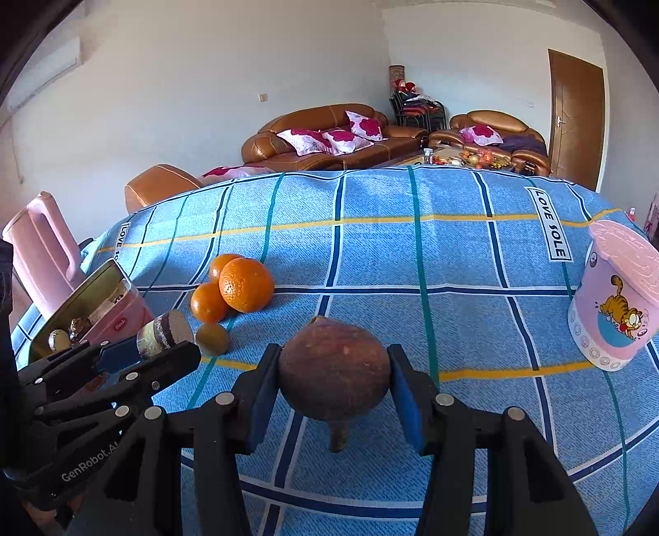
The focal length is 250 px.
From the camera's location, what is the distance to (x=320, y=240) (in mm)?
250

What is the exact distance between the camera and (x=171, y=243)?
0.971 ft

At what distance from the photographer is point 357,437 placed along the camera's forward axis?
11.8 cm

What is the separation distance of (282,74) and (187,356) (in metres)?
3.014

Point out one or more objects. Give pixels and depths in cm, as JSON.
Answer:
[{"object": "round brown fruit", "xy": [335, 369], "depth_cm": 9.0}]

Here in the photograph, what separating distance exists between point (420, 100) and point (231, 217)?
3720 millimetres

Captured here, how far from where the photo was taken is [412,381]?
8.5cm

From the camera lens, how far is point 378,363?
0.093 meters

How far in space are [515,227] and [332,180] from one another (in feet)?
0.677

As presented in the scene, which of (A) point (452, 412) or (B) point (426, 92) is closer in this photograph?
(A) point (452, 412)

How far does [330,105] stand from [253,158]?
1289 mm

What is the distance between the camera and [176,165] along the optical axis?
175.5 centimetres

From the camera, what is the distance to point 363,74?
2.660 metres

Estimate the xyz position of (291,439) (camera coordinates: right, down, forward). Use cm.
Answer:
(-2.3, 8.8, 12.2)

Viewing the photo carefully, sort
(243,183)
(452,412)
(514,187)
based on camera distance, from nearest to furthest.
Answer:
1. (452,412)
2. (514,187)
3. (243,183)

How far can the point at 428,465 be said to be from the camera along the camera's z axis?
0.317 feet

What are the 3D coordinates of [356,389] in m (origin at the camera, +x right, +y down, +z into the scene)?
(0.009, 0.039, 0.087)

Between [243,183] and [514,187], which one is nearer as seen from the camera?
[514,187]
